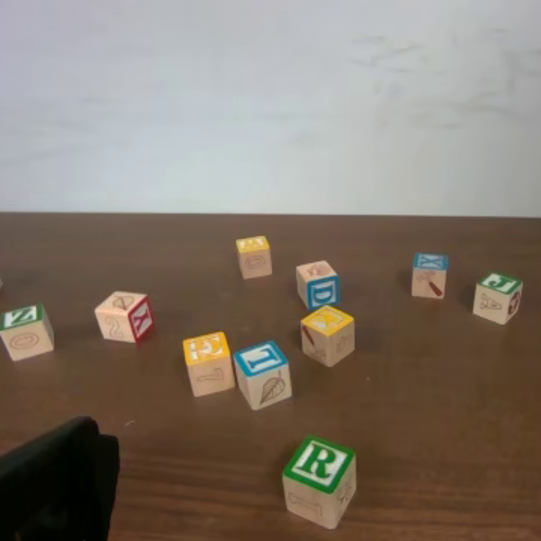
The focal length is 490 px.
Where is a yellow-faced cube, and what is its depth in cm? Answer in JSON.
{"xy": [325, 325], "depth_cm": 36.7}
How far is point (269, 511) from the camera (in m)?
0.269
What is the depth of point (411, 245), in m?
0.554
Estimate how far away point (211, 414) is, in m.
0.333
